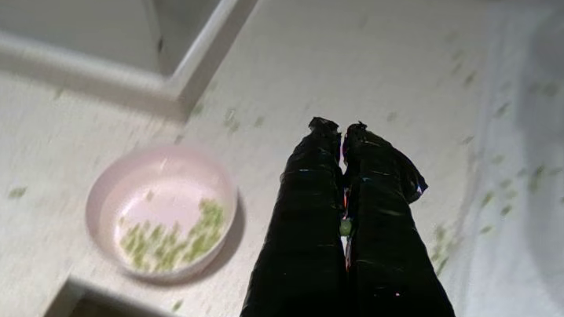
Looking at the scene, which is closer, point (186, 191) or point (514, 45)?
point (186, 191)

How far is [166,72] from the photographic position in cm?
47.6

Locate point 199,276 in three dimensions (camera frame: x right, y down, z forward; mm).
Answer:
(-69, 99, 433)

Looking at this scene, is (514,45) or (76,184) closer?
(76,184)

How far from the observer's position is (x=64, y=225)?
461mm

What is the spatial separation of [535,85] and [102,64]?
0.44 m

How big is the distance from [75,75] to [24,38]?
0.06m

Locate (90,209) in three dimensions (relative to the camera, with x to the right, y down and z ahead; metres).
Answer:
(-0.163, 0.044, 0.442)

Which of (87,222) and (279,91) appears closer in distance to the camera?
(87,222)

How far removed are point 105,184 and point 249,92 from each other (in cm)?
17.2

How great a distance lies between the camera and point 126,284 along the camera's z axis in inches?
17.02

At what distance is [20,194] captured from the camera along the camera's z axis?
479mm

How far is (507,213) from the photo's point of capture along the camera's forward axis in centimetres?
45.4

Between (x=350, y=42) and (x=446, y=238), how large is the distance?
9.91 inches

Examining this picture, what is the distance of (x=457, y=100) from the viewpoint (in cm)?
53.6

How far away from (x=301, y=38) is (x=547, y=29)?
0.28 m

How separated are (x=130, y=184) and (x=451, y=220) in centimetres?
28.6

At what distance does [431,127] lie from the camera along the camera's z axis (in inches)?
20.29

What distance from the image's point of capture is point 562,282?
0.42 meters

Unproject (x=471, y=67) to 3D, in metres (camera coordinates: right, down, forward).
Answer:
(0.207, -0.100, 0.563)

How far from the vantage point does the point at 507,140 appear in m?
0.50
